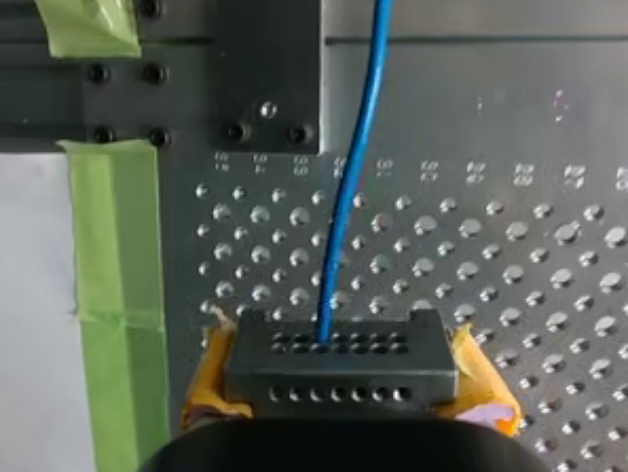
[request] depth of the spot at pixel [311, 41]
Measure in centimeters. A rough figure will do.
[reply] I'd estimate 28cm.
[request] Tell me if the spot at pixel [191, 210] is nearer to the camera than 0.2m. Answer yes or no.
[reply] No
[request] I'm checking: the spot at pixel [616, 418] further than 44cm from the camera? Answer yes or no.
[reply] No
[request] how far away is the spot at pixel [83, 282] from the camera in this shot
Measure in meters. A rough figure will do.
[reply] About 0.35m.
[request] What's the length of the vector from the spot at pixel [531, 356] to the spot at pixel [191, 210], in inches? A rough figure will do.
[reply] Looks like 7in.
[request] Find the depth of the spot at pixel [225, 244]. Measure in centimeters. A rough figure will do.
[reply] 32cm, roughly.
